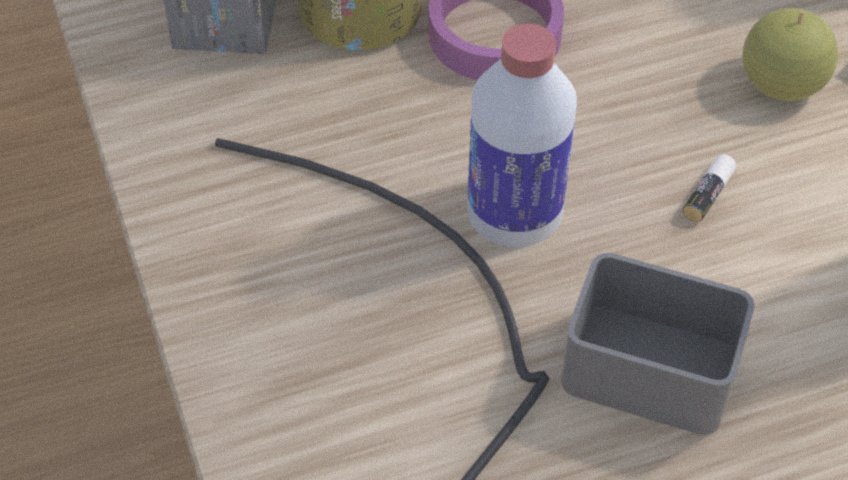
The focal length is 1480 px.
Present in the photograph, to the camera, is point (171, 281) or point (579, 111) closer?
point (171, 281)

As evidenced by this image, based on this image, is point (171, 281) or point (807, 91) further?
point (807, 91)

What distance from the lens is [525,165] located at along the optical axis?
2.818ft

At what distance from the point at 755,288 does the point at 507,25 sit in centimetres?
26.9

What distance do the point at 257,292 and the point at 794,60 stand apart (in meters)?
0.374

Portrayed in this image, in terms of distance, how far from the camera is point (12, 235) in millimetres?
1733

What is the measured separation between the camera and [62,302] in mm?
1675

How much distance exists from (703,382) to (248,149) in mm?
338

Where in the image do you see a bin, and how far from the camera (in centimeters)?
[658, 333], 87.7 centimeters

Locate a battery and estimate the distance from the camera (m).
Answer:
[709,188], 0.931 m

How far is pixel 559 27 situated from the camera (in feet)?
3.299

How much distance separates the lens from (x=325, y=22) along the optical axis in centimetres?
100.4

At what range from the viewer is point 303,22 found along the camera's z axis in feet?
3.375

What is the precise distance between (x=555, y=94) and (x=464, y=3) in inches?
9.35

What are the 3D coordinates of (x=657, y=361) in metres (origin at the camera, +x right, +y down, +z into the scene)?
(0.136, 0.071, 0.864)

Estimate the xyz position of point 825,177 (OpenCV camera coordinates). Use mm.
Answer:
(259, -40, 956)

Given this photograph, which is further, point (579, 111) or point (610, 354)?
point (579, 111)

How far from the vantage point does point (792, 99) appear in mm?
979

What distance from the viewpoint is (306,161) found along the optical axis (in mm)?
954
